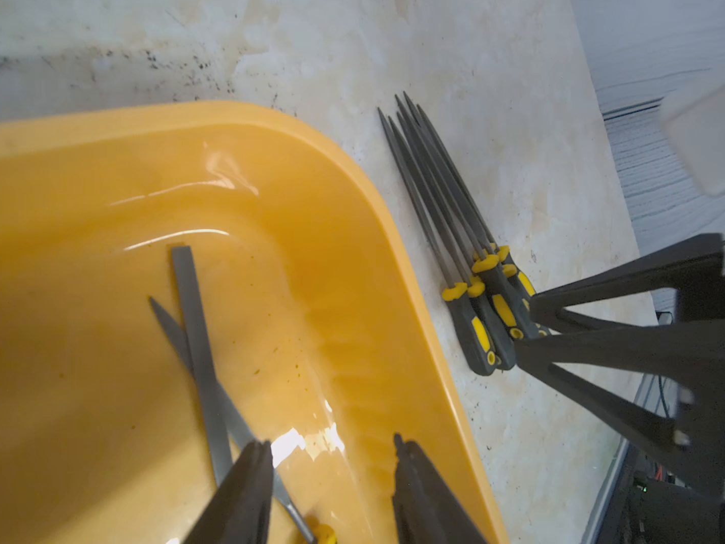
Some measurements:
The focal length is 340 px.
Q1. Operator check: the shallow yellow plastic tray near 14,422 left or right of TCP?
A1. Easy: left.

